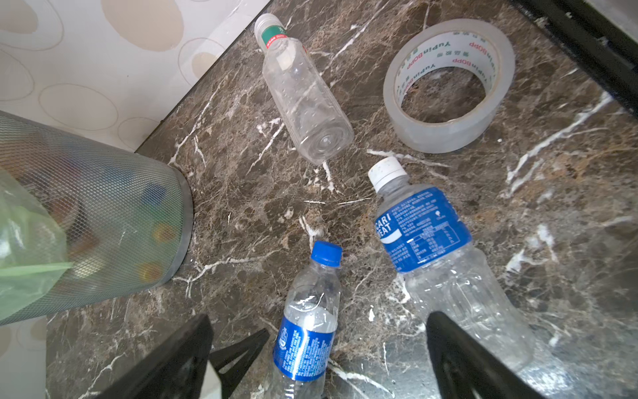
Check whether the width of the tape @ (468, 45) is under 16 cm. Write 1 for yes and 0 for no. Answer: 1
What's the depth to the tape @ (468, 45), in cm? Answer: 19.4 cm
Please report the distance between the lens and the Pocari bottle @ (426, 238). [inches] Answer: 6.4 in
